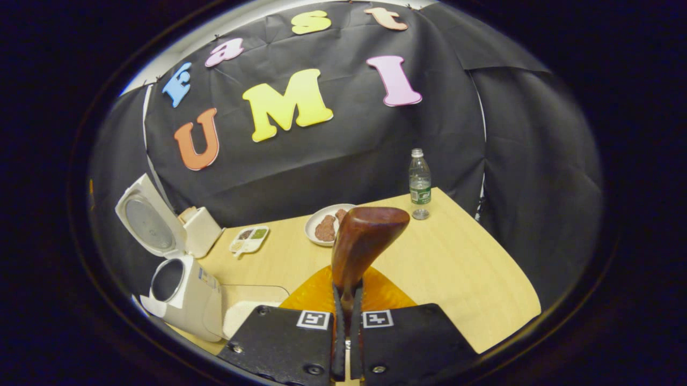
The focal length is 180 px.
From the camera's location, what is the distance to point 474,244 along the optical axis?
1.055 ft

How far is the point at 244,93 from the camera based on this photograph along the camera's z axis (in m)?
0.538

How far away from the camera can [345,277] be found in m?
0.097

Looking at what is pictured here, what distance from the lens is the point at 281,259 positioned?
1.512ft

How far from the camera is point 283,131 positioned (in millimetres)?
630

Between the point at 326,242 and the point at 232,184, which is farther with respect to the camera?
the point at 232,184

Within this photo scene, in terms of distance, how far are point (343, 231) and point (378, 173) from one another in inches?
25.80

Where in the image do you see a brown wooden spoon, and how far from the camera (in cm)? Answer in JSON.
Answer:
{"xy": [365, 235], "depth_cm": 7.8}

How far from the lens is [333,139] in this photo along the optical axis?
65.1 cm

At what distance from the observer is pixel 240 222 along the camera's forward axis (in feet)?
2.540

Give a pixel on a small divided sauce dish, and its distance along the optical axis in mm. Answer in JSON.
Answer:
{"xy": [250, 239], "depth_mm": 573}

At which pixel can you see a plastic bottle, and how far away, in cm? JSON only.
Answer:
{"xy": [419, 184], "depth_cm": 42.3}

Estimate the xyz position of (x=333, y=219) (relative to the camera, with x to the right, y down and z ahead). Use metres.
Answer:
(-0.038, 0.088, 0.586)

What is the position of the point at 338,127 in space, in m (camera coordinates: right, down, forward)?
(-0.024, -0.307, 0.633)

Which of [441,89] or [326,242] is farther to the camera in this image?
[441,89]

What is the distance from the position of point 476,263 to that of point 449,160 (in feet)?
1.930

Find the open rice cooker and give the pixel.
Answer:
(185, 291)

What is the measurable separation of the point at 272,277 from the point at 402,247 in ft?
1.171

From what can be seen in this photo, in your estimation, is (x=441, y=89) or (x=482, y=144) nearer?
(x=441, y=89)

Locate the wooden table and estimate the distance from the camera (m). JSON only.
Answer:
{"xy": [461, 268], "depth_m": 0.280}

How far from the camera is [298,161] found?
680 mm
